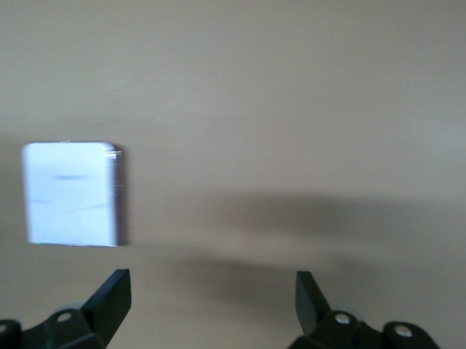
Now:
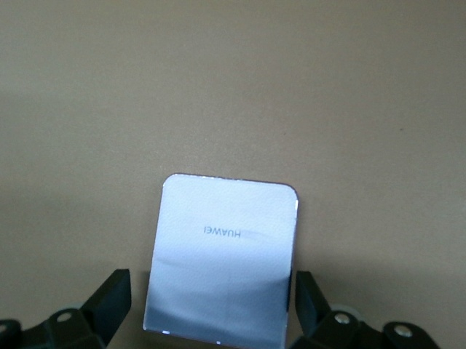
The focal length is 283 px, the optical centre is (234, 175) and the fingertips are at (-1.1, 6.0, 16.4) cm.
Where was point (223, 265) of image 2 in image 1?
[68, 198]
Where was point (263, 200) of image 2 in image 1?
[87, 154]
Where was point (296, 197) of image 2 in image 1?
[114, 149]
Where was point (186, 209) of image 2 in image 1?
[40, 165]
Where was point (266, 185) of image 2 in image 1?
[88, 143]
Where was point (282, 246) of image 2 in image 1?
[102, 182]
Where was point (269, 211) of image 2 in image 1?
[91, 161]
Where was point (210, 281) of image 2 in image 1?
[62, 209]
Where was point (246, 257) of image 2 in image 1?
[81, 191]
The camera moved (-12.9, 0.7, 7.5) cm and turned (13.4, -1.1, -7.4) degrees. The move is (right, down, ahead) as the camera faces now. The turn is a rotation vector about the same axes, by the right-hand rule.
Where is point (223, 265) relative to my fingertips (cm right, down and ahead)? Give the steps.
Same point in image 1: (68, 198)
Lens distortion: small
Corrected for the turn = (68, 198) rotated by (-13.4, 1.1, 7.4) degrees = (63, 244)
Shift in x = 63 - 223 = -160 px
Pixels from centre = 63 - 234 = -171 px
Depth = (focal length · move right - pixels from centre · move ahead) / shift = (283 · (-12.9) - (-171) · 7.5) / (-160) = (-3650.7 - (-1282.5)) / (-160) = -2368.2 / (-160) = 14.8 cm
Right of the camera = (x - centre x) · depth / focal length = (223 - 234) · 14.8 / 283 = -0.6 cm
Down from the camera = (y - centre y) · depth / focal length = (265 - 175) · 14.8 / 283 = 4.7 cm
Offset = (right, down, depth) - fingertips = (-0.6, 4.7, 14.8) - (-1.1, 6.0, 16.4) = (0.5, -1.3, -1.6) cm
Between the fingers? maybe
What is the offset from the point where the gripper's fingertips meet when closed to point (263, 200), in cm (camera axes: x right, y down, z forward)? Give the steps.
Same point in image 1: (87, 154)
Lens distortion: small
Corrected for the turn = (87, 154) rotated by (-13.4, 1.1, 7.4) degrees = (93, 202)
Shift in x = 93 - 263 = -170 px
Pixels from centre = 93 - 234 = -141 px
Depth = (focal length · move right - pixels from centre · move ahead) / shift = (283 · (-12.9) - (-141) · 7.5) / (-170) = (-3650.7 - (-1057.5)) / (-170) = -2593.2 / (-170) = 15.3 cm
Right of the camera = (x - centre x) · depth / focal length = (263 - 234) · 15.3 / 283 = 1.6 cm
Down from the camera = (y - centre y) · depth / focal length = (200 - 175) · 15.3 / 283 = 1.4 cm
Offset = (right, down, depth) - fingertips = (1.6, 1.4, 15.3) - (-1.1, 6.0, 16.4) = (2.7, -4.6, -1.1) cm
Between the fingers? no
